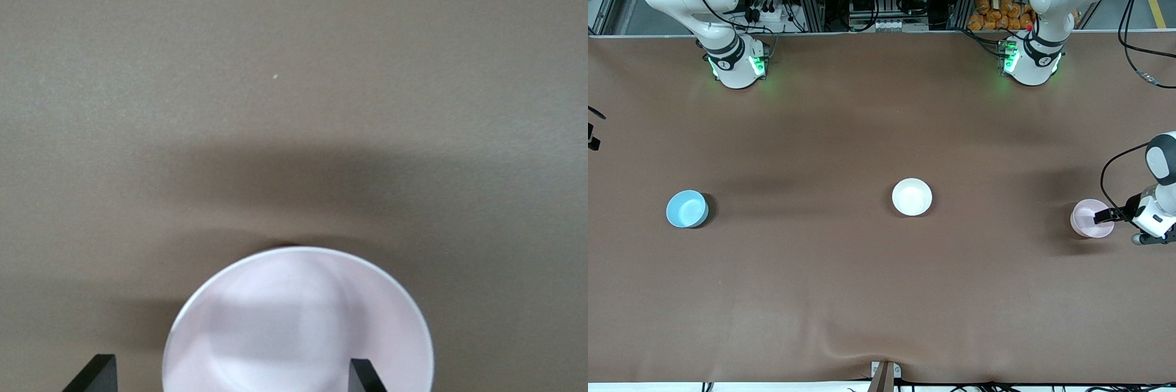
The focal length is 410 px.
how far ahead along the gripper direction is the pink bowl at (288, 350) Around 5.5 centimeters.
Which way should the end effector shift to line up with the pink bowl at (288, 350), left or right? Right.
